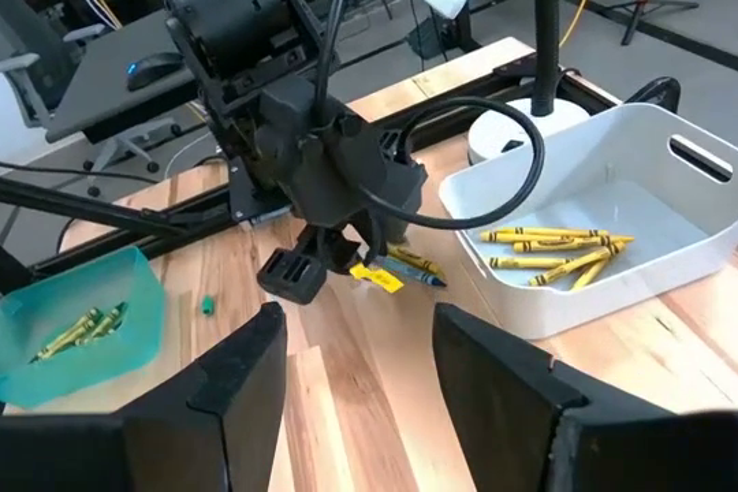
Query: Relative to where the hand is now, is the white bin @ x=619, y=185 left or right?
Result: Right.
Query: Relative to where the hand is now, is the blue crayon left or right?
Result: Right.
